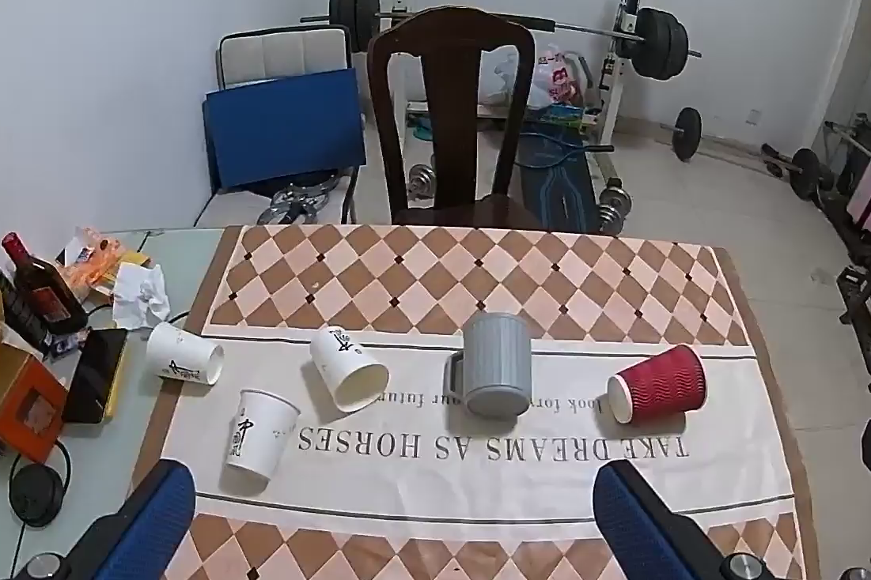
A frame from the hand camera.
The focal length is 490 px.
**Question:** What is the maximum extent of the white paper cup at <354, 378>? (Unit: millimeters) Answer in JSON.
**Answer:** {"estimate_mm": 106}

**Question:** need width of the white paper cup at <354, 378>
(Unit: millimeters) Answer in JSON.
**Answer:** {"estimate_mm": 59}

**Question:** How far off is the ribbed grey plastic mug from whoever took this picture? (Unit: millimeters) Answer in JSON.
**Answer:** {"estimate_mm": 521}

